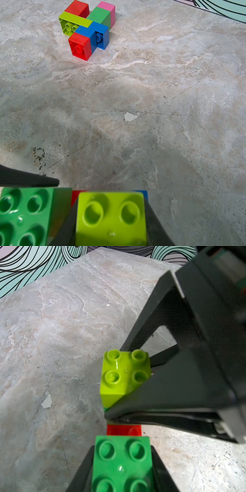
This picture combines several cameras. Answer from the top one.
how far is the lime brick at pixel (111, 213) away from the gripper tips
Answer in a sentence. The lime brick at pixel (111, 213) lies roughly 1.4 inches from the fingertips.
